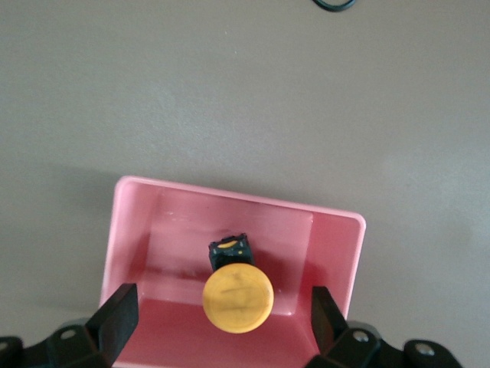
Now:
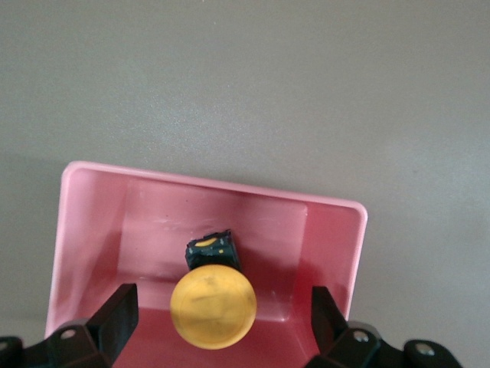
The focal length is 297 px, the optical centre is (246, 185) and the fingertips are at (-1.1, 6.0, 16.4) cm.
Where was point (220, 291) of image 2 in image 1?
[244, 285]
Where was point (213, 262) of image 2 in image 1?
[236, 261]
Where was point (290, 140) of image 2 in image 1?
[299, 156]
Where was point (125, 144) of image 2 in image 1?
[155, 157]
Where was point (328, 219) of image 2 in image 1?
[331, 227]
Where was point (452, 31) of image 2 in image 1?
[442, 63]
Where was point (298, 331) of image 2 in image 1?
[303, 324]
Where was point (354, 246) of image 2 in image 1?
[354, 251]
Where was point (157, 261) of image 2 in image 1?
[180, 259]
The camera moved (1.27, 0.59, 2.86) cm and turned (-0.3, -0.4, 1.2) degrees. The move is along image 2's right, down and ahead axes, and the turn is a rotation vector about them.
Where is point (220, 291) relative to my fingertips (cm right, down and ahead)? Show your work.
In image 1: (244, 285)
Lens distortion: small
Corrected for the turn = (244, 285) rotated by (0.3, 0.4, -1.2) degrees = (248, 283)
Shift in x = 248 - 220 = 28 px
Pixels from centre = 248 - 246 = 2 px
Depth = (focal length · move right - pixels from centre · move ahead) / shift = (297 · 1.27 - 2 · 2.86) / 28 = (377.19 - 5.72) / 28 = 371.47 / 28 = 13.3 cm
Right of the camera = (x - centre x) · depth / focal length = (220 - 246) · 13.3 / 297 = -1.2 cm
Down from the camera = (y - centre y) · depth / focal length = (291 - 185) · 13.3 / 297 = 4.7 cm
From the fingertips = (right, down, depth) - fingertips = (-1.2, 4.7, 13.3) - (-1.1, 6.0, 16.4) = (-0.1, -1.3, -3.1) cm
If I closed now, would that point be between the fingertips? maybe
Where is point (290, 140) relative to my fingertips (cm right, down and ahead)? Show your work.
In image 1: (299, 156)
Lens distortion: small
Corrected for the turn = (299, 156) rotated by (0.3, 0.4, -1.2) degrees = (301, 153)
Shift in y = 153 - 140 = 13 px
Pixels from centre = 153 - 185 = -32 px
Depth = (focal length · move down - pixels from centre · move ahead) / shift = (297 · 0.59 - (-32) · 2.86) / 13 = (175.23 - (-91.52)) / 13 = 266.75 / 13 = 20.5 cm
Right of the camera = (x - centre x) · depth / focal length = (290 - 246) · 20.5 / 297 = 3.0 cm
Down from the camera = (y - centre y) · depth / focal length = (140 - 185) · 20.5 / 297 = -3.1 cm
From the fingertips = (right, down, depth) - fingertips = (3.0, -3.1, 20.5) - (-1.1, 6.0, 16.4) = (4.1, -9.1, 4.1) cm
If I closed now, would that point be between the fingertips? no
